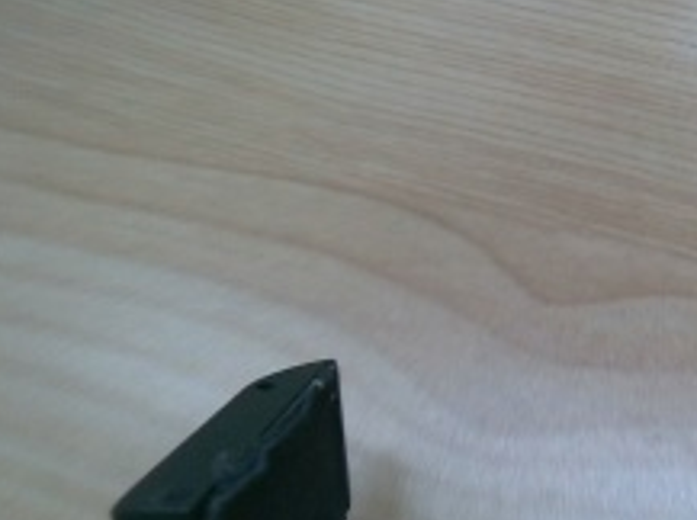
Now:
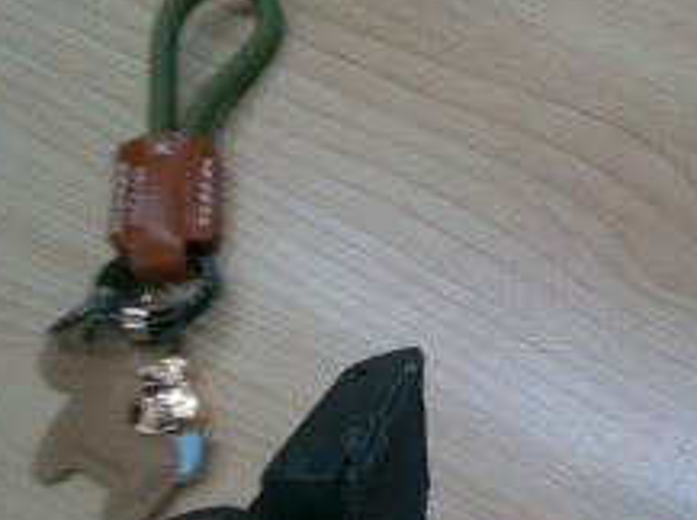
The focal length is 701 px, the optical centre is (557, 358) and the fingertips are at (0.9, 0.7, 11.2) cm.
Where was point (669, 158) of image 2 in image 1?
[458, 232]
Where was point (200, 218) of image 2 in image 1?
out of view
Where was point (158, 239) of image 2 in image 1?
out of view
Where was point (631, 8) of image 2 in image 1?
[377, 35]
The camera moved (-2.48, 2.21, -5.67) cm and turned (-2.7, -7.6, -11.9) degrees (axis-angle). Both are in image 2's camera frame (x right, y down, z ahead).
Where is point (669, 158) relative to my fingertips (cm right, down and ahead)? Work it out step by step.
Match in image 1: (458, 232)
Lens distortion: small
Corrected for the turn = (458, 232) rotated by (2.7, 7.6, 11.9) degrees = (582, 191)
Parallax in x = 582 - 669 = -87 px
Pixels from centre = 582 - 557 = 25 px
Depth = (focal length × move right - pixels from centre × move ahead) / parallax = (701 × (-2.48) - 25 × (-5.67)) / (-87) = (-1738.48 - (-141.75)) / (-87) = -1596.73 / (-87) = 18.4 cm
Right of the camera = (x - centre x) × depth / focal length = (669 - 557) × 18.4 / 701 = 2.9 cm
Down from the camera = (y - centre y) × depth / focal length = (158 - 358) × 18.4 / 701 = -5.2 cm
From the fingertips = (right, down, depth) - fingertips = (2.9, -5.2, 18.4) - (0.9, 0.7, 11.2) = (2.0, -5.9, 7.2) cm
Would the fingertips close on that exact spot? no
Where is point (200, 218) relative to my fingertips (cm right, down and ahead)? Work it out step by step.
Match in image 1: out of view, so can't triangulate
Depth ≈ 17.5 cm
Right of the camera = (x - centre x) × depth / focal length = (200 - 557) × 17.5 / 701 = -8.9 cm
Down from the camera = (y - centre y) × depth / focal length = (218 - 358) × 17.5 / 701 = -3.5 cm
From the fingertips = (right, down, depth) - fingertips = (-8.9, -3.5, 17.5) - (0.9, 0.7, 11.2) = (-9.8, -4.2, 6.3) cm
Would the fingertips close on that exact spot? no
